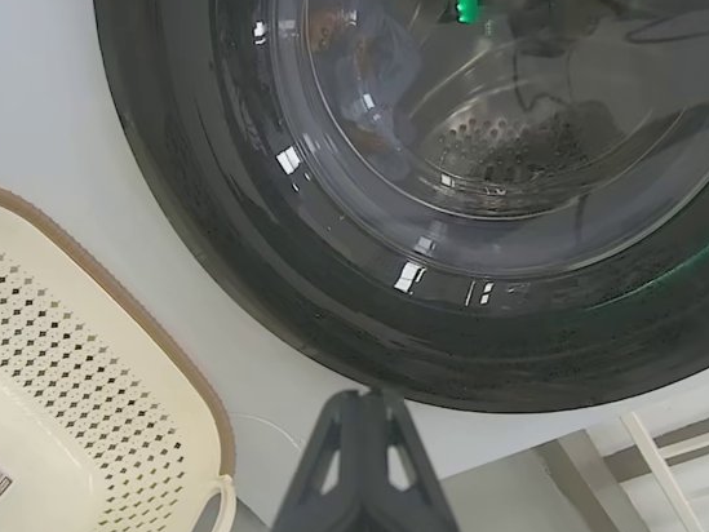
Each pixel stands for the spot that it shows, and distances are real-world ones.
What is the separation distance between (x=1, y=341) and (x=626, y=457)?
5.188 ft

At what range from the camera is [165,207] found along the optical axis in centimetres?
41.8

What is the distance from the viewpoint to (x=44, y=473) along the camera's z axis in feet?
1.61

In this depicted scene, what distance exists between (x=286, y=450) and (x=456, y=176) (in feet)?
0.96

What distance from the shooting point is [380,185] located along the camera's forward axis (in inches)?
17.58

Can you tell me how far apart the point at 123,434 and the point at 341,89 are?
0.32 metres

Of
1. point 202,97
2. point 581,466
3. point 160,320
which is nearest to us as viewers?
point 202,97

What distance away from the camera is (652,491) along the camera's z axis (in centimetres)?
161.7

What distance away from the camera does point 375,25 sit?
1.327 ft

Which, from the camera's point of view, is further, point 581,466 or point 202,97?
point 581,466

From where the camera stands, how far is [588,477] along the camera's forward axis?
1.53 metres

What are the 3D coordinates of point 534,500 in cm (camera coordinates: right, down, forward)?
(39.1, 51.4, 133.7)

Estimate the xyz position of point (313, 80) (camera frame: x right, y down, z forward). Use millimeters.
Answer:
(-27, -121, 421)

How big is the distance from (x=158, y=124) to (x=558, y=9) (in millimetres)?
252

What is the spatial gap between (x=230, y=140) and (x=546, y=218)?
215mm

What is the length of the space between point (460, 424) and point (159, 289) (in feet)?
0.86

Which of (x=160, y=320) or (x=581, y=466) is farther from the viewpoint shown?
(x=581, y=466)

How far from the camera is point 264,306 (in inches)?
17.04

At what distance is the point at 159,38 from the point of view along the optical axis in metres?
0.37

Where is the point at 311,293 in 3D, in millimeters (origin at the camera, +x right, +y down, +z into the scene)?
(-29, 20, 426)

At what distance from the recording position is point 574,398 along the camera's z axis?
0.42 m

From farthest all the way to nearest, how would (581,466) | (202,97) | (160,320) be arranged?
(581,466)
(160,320)
(202,97)
